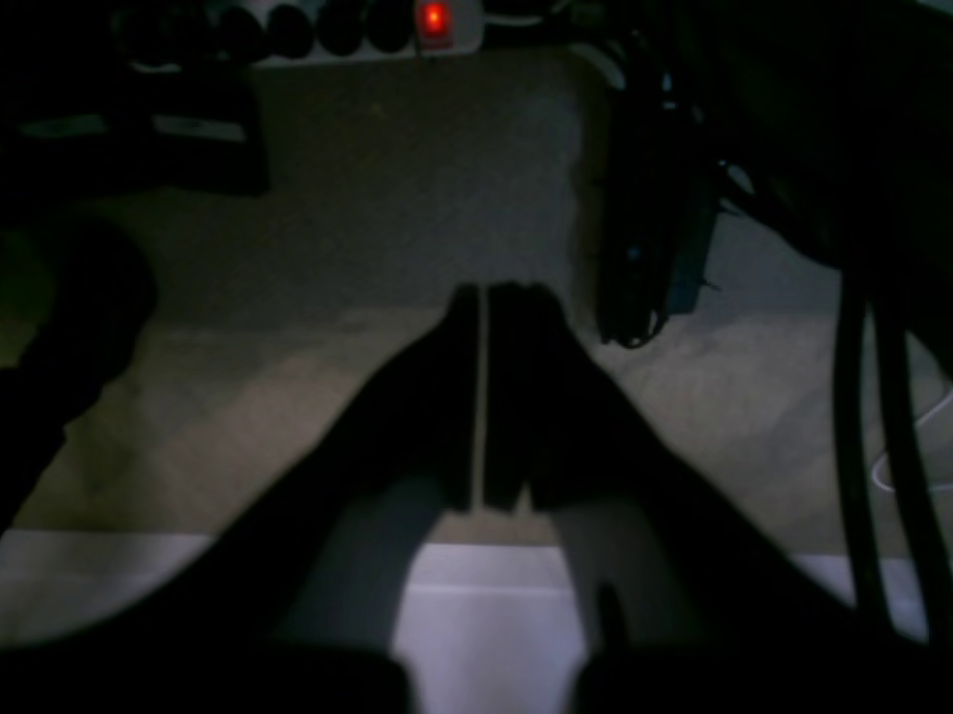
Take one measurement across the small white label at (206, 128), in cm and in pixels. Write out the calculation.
Physical span ≈ 9.2 cm
Edges: (153, 123), (244, 133)
Apparent span = √((244 - 153)² + (133 - 123)²) = 92 px
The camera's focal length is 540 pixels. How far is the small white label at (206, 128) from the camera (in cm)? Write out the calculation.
Depth = focal length · physical span / apparent span = 540 · 9.2 / 92 = 54.0 cm
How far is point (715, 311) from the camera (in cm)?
78.9
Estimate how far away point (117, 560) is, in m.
1.079
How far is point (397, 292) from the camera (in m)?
0.756
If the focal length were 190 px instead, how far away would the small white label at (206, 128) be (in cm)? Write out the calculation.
Depth = focal length · physical span / apparent span = 190 · 9.2 / 92 = 19.0 cm
